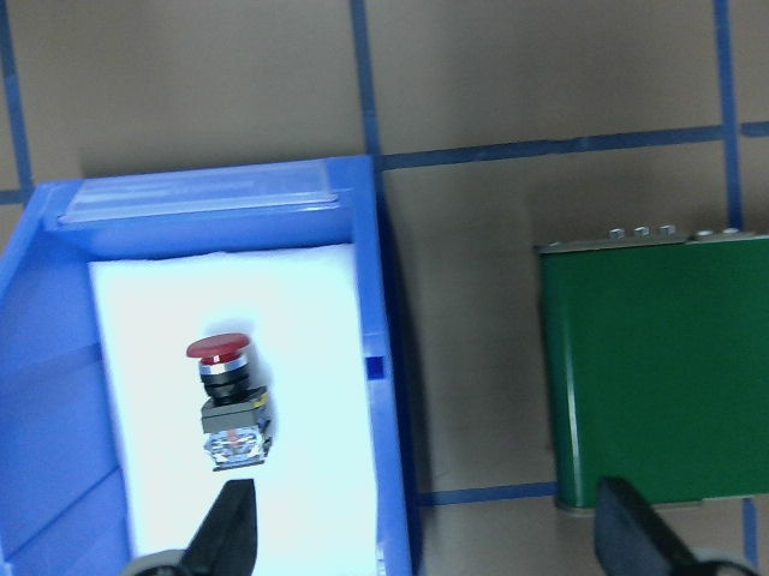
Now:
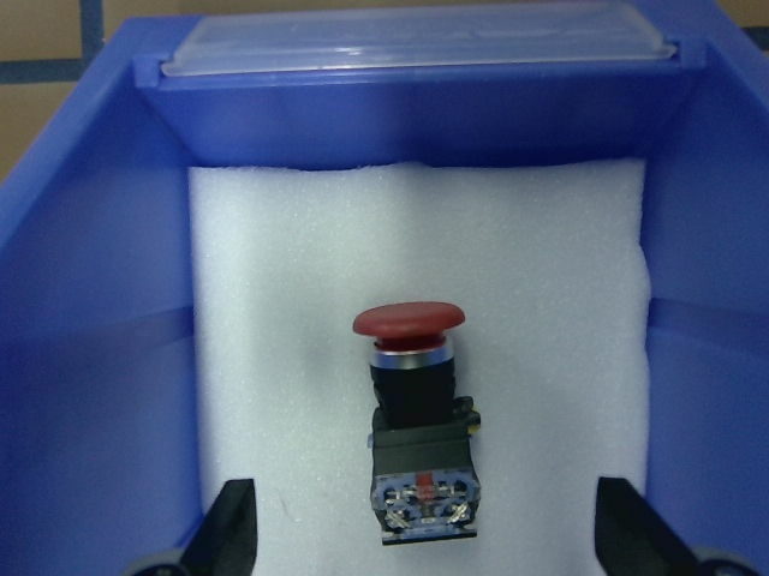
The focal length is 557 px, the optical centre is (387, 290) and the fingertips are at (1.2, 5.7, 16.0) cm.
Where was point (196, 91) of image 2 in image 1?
[81, 230]
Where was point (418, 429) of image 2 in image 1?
[226, 406]
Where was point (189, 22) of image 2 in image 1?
[76, 184]
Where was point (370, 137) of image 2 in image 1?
[192, 240]
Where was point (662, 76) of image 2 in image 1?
[331, 209]
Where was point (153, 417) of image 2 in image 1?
[78, 407]
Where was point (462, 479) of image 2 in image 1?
[252, 432]
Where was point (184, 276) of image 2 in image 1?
[92, 326]
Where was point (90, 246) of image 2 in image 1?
[30, 322]
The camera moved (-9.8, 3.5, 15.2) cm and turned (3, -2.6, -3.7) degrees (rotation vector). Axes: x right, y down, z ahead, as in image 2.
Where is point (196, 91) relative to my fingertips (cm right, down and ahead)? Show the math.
Same point in image 1: (81, 230)
Lens distortion: small
Without the rotation = (81, 230) rotated by (-3, 2.6, 3.7) degrees = (118, 242)
Disparity in y = 242 − 91 = 151 px
Pixels from centre = 242 − 290 = -48 px
Depth = (focal length × move down − pixels from centre × move ahead) / disparity = (557 × 3.5 − (-48) × 15.2) / 151 = (1949.5 − (-729.6)) / 151 = 2679.1 / 151 = 17.7 cm
Right of the camera = (x − centre x) × depth / focal length = (196 − 387) × 17.7 / 557 = -6.1 cm
Down from the camera = (y − centre y) × depth / focal length = (91 − 290) × 17.7 / 557 = -6.3 cm
From the fingertips = (right, down, depth) − fingertips = (-6.1, -6.3, 17.7) − (1.2, 5.7, 16.0) = (-7.3, -12.0, 1.7) cm
If I closed now, would that point be between the fingertips? no
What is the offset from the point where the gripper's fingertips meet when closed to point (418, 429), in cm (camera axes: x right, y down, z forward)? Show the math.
Same point in image 1: (226, 406)
Lens distortion: small
Without the rotation = (226, 406) rotated by (-3, 2.6, 3.7) degrees = (243, 425)
Disparity in x = 243 − 418 = -175 px
Pixels from centre = 243 − 387 = -144 px
Depth = (focal length × move right − pixels from centre × move ahead) / disparity = (557 × (-9.8) − (-144) × 15.2) / (-175) = (-5458.6 − (-2188.8)) / (-175) = -3269.8 / (-175) = 18.7 cm
Right of the camera = (x − centre x) × depth / focal length = (418 − 387) × 18.7 / 557 = 1.0 cm
Down from the camera = (y − centre y) × depth / focal length = (429 − 290) × 18.7 / 557 = 4.7 cm
From the fingertips = (right, down, depth) − fingertips = (1.0, 4.7, 18.7) − (1.2, 5.7, 16.0) = (-0.2, -1.0, 2.7) cm
If I closed now, would that point be between the fingertips? no
